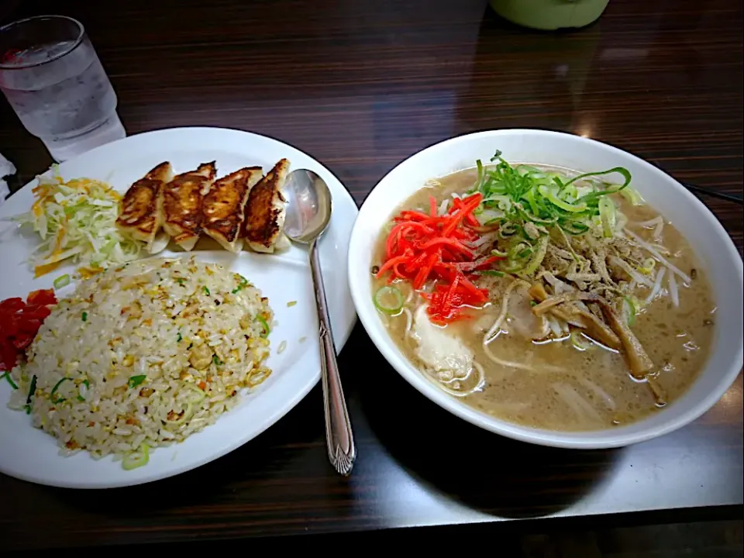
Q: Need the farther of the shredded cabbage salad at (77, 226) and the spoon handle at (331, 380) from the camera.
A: shredded cabbage salad
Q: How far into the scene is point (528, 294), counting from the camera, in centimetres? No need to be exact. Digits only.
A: 44
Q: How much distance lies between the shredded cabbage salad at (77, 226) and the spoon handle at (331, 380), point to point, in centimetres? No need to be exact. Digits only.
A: 22
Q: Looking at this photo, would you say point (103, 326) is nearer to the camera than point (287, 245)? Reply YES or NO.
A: YES
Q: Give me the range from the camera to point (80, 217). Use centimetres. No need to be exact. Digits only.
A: 52
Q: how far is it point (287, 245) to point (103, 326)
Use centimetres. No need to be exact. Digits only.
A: 13
